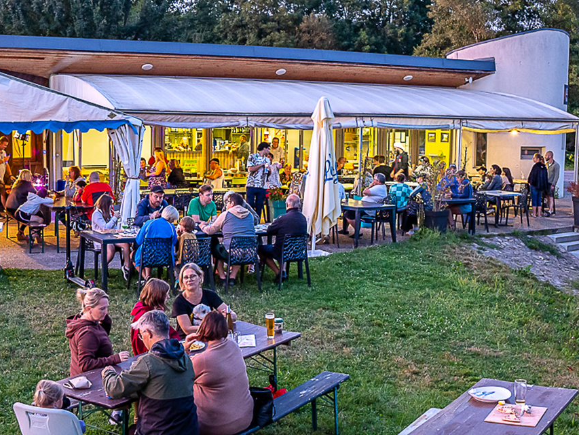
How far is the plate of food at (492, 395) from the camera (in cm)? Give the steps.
Edges: (468, 394), (511, 394)
Real span ~ 23.0 cm
Span in pixels = 511 - 468 = 43 px
Focal length ~ 870 px
Depth = focal length * real span / span in pixels = 870 * 23.0 / 43 = 465.3 cm
